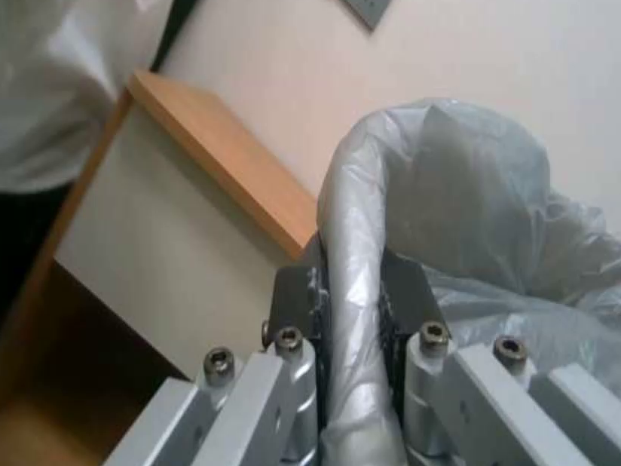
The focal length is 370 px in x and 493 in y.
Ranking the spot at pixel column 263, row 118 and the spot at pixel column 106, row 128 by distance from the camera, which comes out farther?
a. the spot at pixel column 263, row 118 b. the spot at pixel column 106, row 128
a. the spot at pixel column 263, row 118
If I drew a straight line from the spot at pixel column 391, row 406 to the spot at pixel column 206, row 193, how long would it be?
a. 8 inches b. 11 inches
b. 11 inches
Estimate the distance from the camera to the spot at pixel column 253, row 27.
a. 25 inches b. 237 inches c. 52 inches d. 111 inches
a. 25 inches
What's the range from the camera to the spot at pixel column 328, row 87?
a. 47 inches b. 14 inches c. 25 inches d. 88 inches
c. 25 inches
